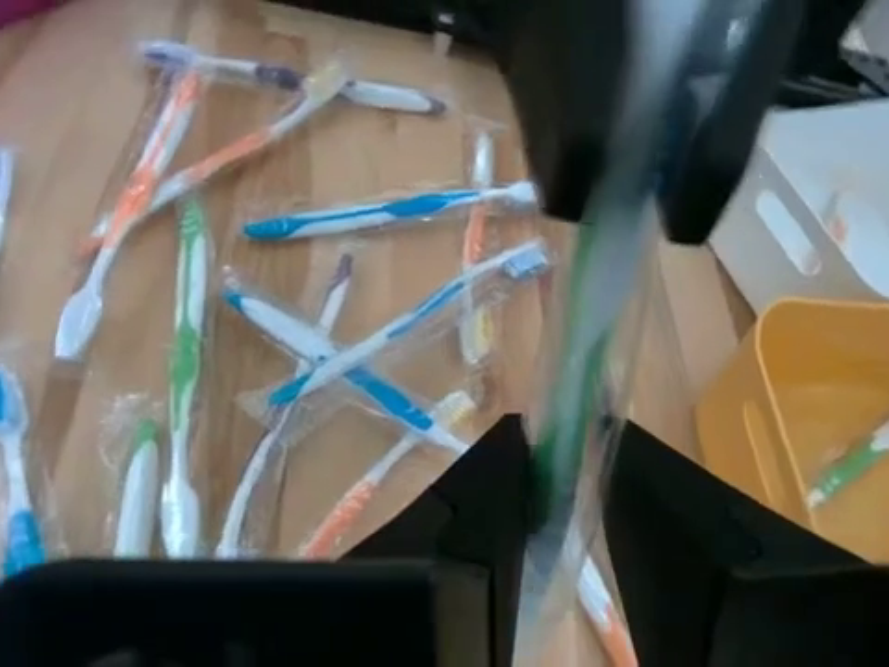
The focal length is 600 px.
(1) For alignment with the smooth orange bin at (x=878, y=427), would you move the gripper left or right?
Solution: Right.
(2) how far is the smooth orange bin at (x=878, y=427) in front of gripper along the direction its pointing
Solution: 23.0 cm.
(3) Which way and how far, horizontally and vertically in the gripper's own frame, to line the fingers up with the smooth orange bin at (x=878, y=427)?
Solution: Right 21.7 cm, then down 12.5 cm.
